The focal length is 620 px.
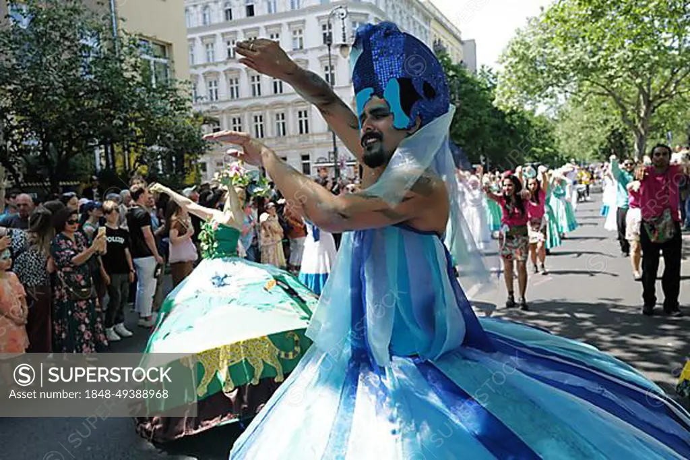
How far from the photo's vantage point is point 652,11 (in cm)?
1256

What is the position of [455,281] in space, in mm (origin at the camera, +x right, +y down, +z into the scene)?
(392, 183, 2195)

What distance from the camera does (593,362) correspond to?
7.50 ft

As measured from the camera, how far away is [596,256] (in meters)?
11.9

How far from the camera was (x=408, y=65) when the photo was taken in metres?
2.12

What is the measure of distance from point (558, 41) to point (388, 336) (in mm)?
17672

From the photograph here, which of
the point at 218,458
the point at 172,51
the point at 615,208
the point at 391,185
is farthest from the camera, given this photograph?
the point at 172,51

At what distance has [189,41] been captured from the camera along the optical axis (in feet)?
115

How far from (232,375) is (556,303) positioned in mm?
5187

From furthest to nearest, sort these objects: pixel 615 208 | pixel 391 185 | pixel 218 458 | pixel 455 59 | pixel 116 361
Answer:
pixel 455 59, pixel 615 208, pixel 116 361, pixel 218 458, pixel 391 185

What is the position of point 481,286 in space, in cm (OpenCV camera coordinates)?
(53, 22, 240)

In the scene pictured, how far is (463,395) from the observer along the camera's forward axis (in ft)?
6.27

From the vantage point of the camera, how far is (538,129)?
4441 centimetres

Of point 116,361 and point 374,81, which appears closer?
point 374,81

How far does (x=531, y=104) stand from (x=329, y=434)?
81.1 feet

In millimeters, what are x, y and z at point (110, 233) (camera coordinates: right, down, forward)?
(-2783, 44, 7336)

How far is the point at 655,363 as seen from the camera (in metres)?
5.31

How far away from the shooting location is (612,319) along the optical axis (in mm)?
6930

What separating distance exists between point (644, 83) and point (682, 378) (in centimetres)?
2084

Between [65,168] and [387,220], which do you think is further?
[65,168]

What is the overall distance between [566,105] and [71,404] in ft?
93.3

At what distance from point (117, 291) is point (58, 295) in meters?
1.59

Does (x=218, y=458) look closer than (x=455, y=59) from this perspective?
Yes
